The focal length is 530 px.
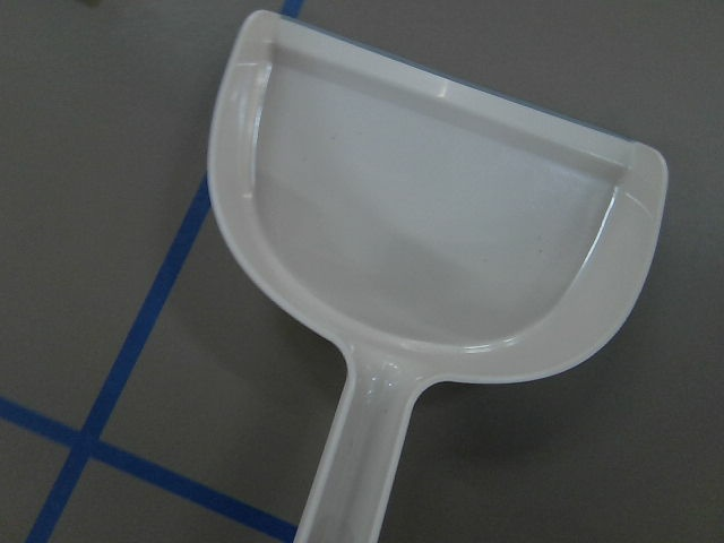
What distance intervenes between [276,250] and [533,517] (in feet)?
0.680

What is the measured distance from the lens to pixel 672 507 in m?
0.296

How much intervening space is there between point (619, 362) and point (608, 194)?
9.9 cm

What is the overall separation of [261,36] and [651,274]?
0.875 feet

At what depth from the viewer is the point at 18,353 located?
29.6 centimetres

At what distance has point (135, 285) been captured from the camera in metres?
0.301

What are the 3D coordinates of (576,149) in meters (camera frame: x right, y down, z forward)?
(0.125, -0.073, 0.308)

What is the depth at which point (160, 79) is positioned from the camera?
1.035ft

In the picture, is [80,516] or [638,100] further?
[638,100]

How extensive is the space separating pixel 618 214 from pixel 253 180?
21.3 centimetres

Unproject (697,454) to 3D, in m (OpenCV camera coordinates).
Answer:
(0.191, 0.103, 0.299)

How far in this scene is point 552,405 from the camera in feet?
0.986

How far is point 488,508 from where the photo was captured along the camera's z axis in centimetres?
29.5

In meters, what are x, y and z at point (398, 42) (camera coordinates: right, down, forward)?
(0.022, -0.143, 0.324)

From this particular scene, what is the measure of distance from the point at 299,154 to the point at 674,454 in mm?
276

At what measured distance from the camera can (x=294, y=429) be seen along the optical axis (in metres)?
0.293

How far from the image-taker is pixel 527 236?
0.306 metres

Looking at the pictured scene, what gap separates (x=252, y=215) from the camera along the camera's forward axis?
0.958 feet

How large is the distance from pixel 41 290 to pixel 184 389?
100 millimetres
